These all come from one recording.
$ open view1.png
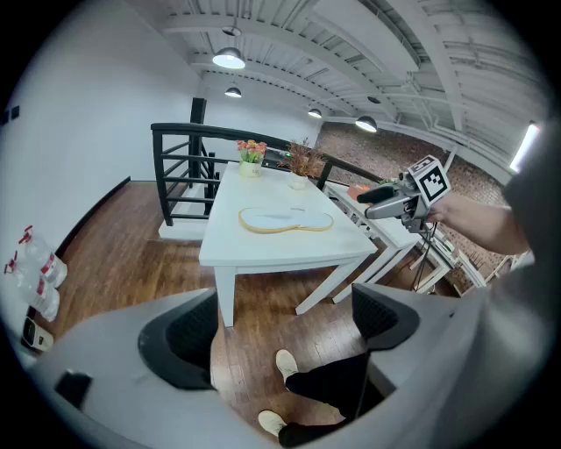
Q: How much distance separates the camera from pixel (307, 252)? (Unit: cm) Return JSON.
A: {"answer_cm": 36.5}
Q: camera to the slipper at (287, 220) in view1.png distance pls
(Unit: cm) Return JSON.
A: {"answer_cm": 45.2}
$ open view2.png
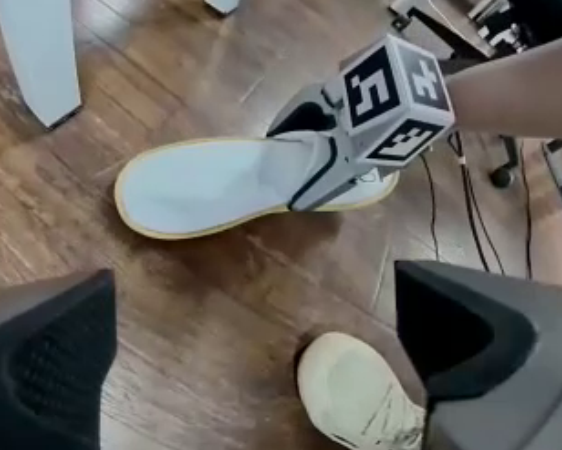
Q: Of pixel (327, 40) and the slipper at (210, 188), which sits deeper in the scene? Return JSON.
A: {"answer": "pixel (327, 40)"}
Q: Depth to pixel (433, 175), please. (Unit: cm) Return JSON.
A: {"answer_cm": 59.9}
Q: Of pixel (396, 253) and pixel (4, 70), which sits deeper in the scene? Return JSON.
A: {"answer": "pixel (396, 253)"}
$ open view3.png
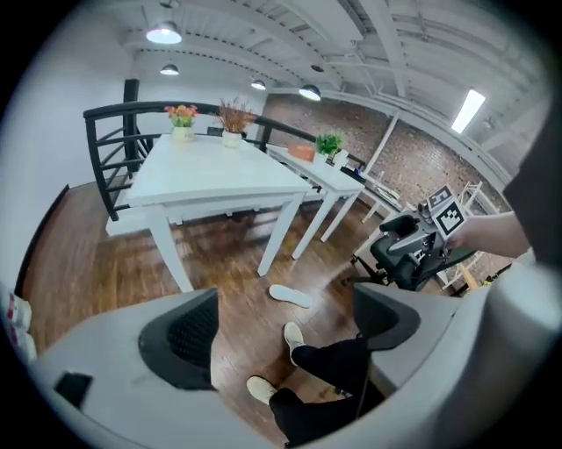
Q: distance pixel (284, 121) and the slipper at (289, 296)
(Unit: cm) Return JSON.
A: {"answer_cm": 706.2}
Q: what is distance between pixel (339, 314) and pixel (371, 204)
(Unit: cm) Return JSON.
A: {"answer_cm": 362.2}
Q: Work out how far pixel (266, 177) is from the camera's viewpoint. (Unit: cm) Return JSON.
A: {"answer_cm": 47.9}
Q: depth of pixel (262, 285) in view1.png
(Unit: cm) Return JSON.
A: {"answer_cm": 106.0}
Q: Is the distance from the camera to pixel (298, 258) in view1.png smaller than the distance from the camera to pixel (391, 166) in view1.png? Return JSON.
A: {"answer": true}
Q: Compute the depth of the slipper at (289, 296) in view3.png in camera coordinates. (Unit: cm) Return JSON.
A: {"answer_cm": 95.7}
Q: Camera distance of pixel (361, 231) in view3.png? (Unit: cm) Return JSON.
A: {"answer_cm": 232.1}
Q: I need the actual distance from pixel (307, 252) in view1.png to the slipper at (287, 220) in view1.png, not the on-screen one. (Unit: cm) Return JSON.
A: {"answer_cm": 13.6}
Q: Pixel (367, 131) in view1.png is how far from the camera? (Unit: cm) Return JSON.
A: {"answer_cm": 409.4}
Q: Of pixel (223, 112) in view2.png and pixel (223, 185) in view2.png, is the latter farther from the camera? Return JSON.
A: {"answer": false}
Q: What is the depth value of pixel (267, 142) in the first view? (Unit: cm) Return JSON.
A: {"answer_cm": 89.3}
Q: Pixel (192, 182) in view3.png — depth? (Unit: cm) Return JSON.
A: {"answer_cm": 31.1}
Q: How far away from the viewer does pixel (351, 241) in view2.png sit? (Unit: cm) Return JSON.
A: {"answer_cm": 42.1}
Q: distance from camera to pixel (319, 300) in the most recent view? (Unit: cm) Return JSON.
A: {"answer_cm": 102.0}
